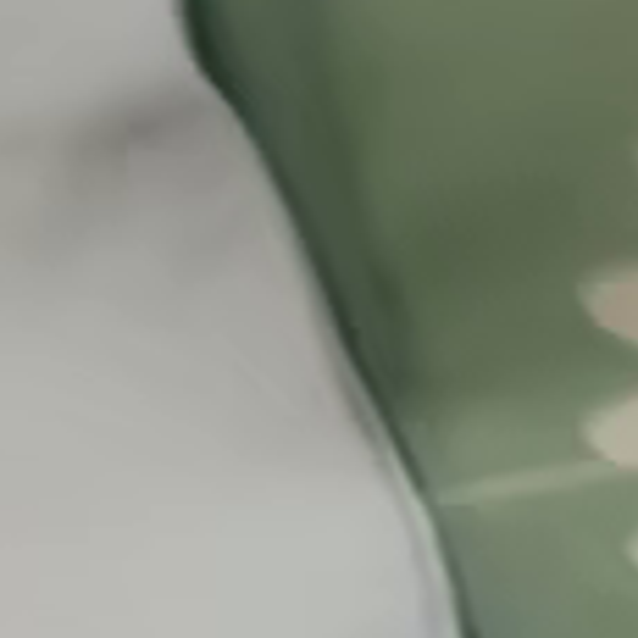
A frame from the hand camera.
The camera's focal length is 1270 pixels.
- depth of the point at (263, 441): 225 millimeters.
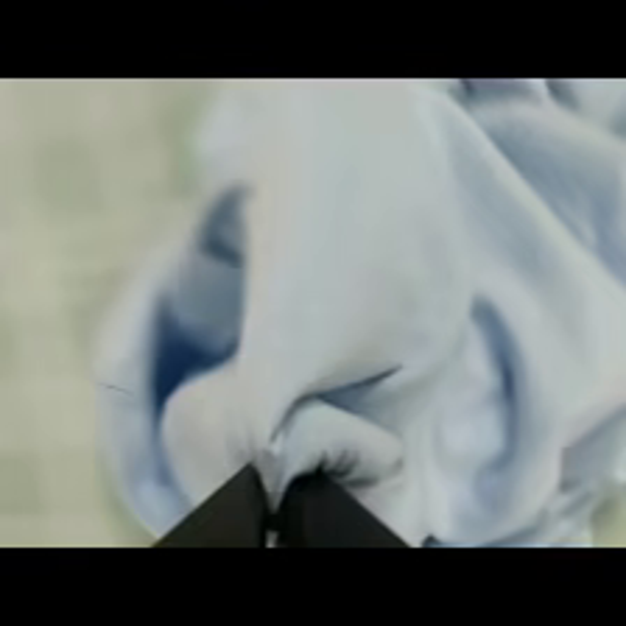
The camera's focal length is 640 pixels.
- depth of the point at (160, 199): 351 millimeters.
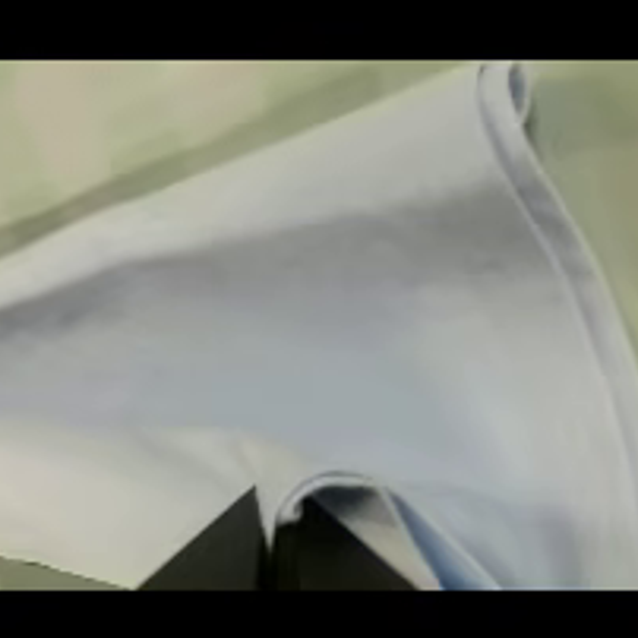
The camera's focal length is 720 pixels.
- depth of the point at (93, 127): 274 millimeters.
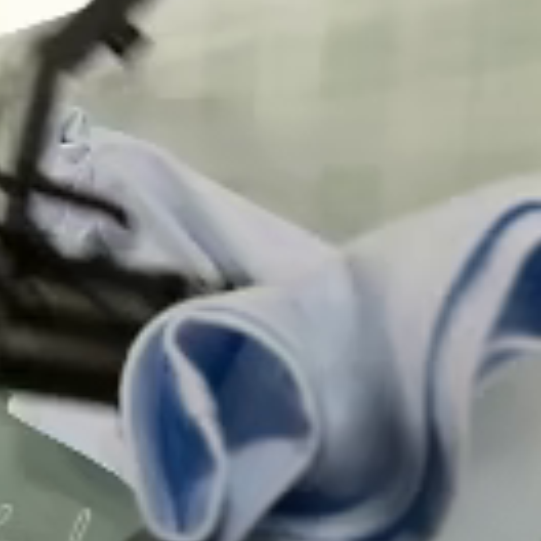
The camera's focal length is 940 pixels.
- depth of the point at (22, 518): 529 millimeters.
